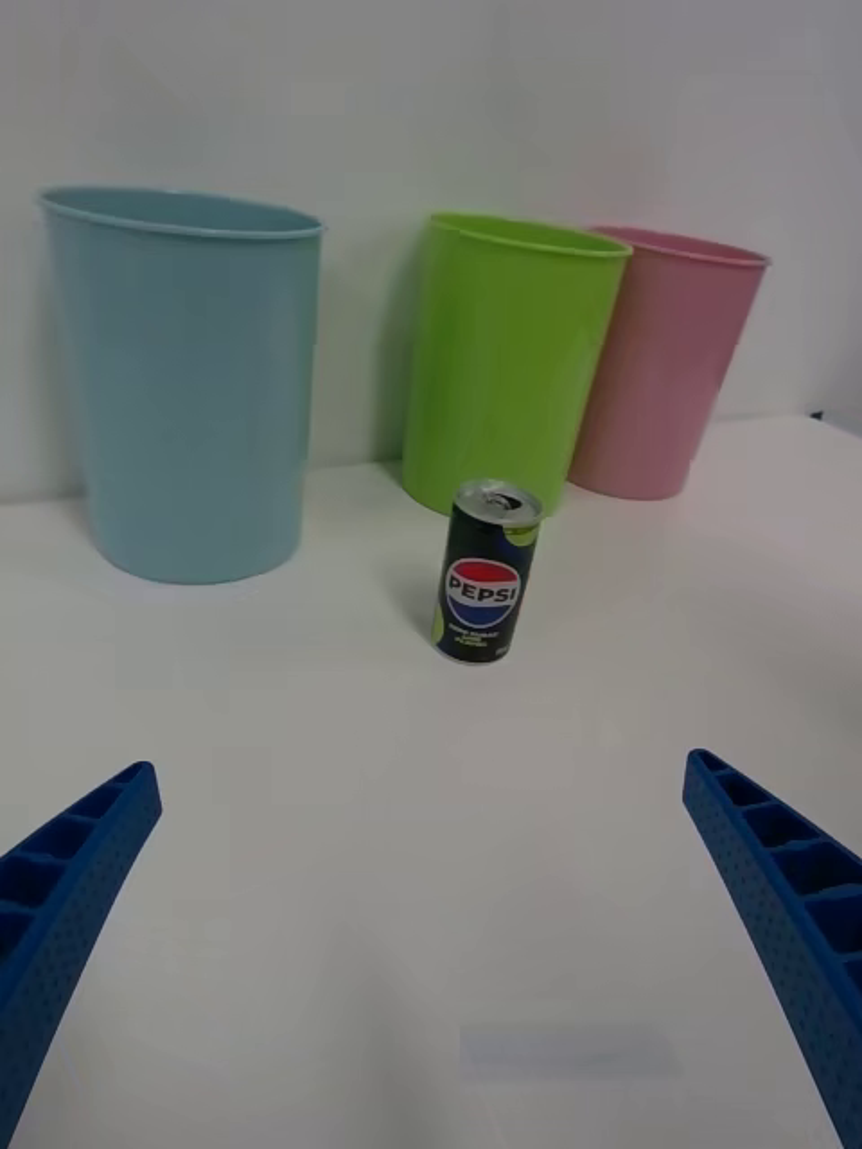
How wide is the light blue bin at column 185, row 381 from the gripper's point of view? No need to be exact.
It's about 15 cm across.

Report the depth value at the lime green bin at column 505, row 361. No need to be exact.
Estimated at 53 cm.

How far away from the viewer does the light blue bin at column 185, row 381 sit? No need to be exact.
Approximately 41 cm.

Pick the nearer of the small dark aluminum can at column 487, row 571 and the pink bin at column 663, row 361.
The small dark aluminum can sits closer.

